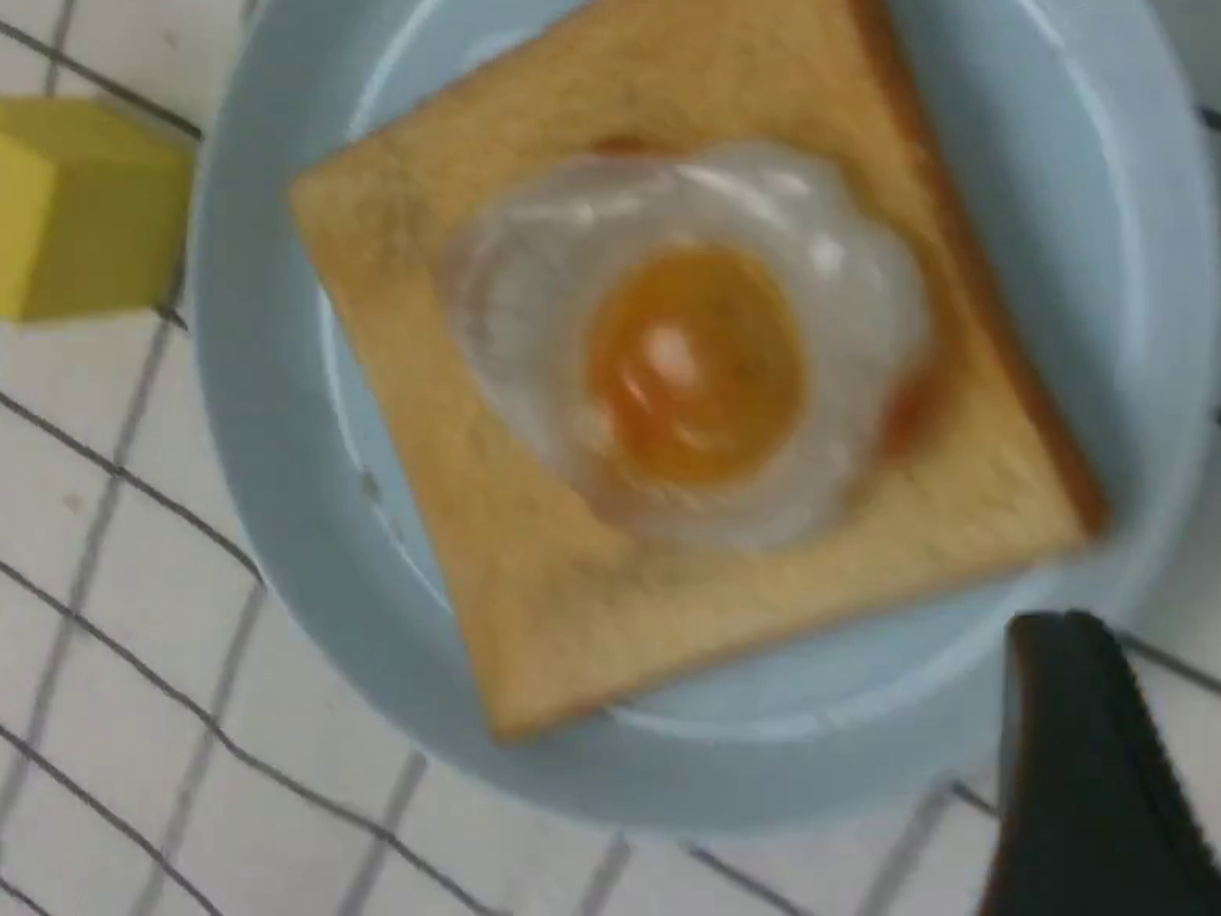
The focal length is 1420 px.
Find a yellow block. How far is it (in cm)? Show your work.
Location: (49, 201)
Endpoints: (32, 319), (65, 99)
Apparent size = √((65 - 32)² + (319 - 99)²) = 222 px
True size ≈ 4.4 cm
Distance from the camera = focal length · true size / apparent size = 1420 · 4.4 / 222 = 28.1 cm
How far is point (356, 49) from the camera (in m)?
0.253
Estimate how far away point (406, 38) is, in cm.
25.1
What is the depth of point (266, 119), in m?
0.260
